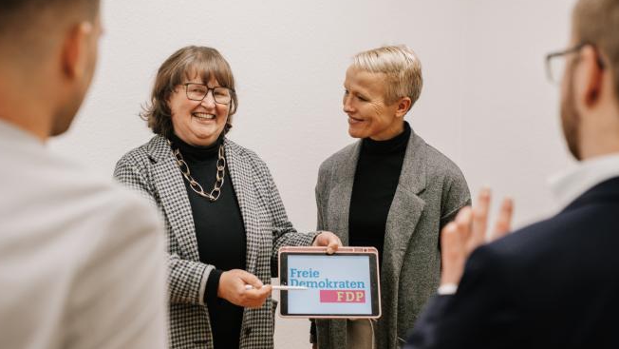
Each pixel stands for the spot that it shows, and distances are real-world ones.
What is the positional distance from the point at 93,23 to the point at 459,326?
577mm

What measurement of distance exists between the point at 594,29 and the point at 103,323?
0.68 metres

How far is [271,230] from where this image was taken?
2.11 metres

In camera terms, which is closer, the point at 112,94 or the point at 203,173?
the point at 203,173

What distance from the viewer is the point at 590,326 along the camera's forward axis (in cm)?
72

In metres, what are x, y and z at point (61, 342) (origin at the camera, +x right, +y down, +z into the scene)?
(-0.26, 0.18, 0.68)

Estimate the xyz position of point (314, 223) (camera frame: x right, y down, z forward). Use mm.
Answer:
(24, 227, 2959)

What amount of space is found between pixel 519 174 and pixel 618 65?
234 cm

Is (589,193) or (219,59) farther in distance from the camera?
(219,59)

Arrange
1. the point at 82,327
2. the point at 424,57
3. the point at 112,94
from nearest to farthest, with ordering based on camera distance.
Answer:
the point at 82,327 → the point at 112,94 → the point at 424,57

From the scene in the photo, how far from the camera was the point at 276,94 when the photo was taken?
2861mm

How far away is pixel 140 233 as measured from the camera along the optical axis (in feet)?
2.31

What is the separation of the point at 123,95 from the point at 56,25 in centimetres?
187

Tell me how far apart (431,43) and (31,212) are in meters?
2.87

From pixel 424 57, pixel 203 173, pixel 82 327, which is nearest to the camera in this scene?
pixel 82 327

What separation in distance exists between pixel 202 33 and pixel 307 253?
1.19 metres

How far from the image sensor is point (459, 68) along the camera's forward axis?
3.37 meters

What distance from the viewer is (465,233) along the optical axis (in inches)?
35.3

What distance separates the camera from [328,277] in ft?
6.46

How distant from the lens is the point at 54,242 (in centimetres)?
65

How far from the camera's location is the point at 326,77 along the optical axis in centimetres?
298

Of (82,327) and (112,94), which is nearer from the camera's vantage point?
(82,327)

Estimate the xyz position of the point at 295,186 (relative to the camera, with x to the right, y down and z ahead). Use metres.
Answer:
(-0.06, 0.06, 2.91)
